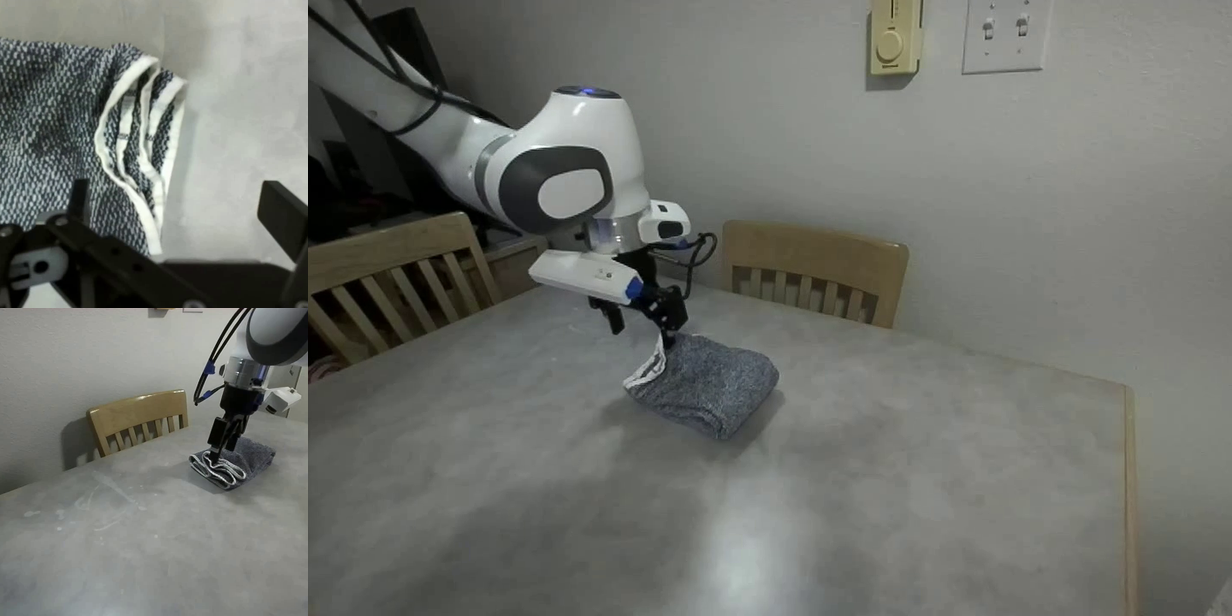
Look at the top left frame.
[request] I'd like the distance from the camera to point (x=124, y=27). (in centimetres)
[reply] 20.8 centimetres
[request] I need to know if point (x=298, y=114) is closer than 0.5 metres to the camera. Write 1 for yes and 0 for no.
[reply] 1
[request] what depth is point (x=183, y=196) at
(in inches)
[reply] 10.9 inches
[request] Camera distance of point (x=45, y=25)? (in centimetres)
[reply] 19.5 centimetres
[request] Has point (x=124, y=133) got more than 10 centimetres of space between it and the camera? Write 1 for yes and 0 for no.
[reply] 1
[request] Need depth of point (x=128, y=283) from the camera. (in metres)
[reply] 0.079 metres
